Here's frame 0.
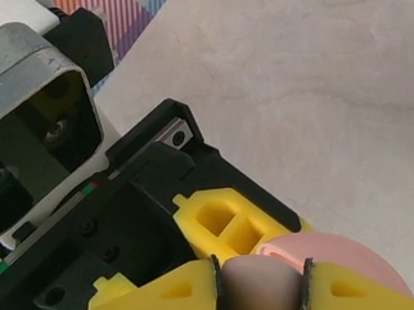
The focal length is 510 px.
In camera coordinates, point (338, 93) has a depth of 470mm.
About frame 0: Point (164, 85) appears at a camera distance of 640mm.
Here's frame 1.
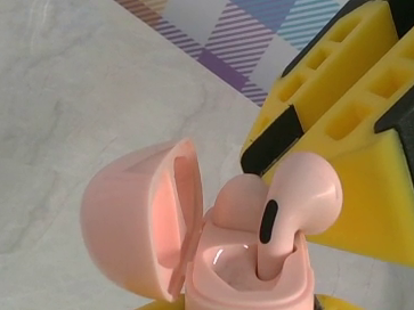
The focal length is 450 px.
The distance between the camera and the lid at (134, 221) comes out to 63mm.
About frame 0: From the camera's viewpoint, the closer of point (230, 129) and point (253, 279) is point (253, 279).
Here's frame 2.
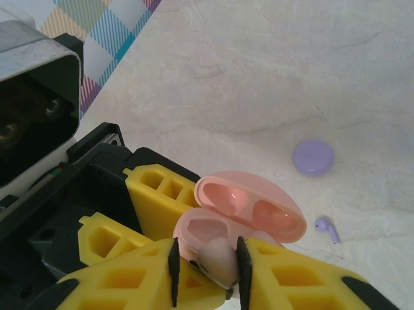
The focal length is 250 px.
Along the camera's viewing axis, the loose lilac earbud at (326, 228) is 299mm out.
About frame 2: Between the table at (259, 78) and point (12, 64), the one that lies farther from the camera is the table at (259, 78).
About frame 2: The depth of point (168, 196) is 125mm.
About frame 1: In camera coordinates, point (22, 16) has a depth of 550mm.
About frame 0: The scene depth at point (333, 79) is 480mm.
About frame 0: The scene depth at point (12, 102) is 114mm.
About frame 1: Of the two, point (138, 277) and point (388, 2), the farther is point (388, 2).
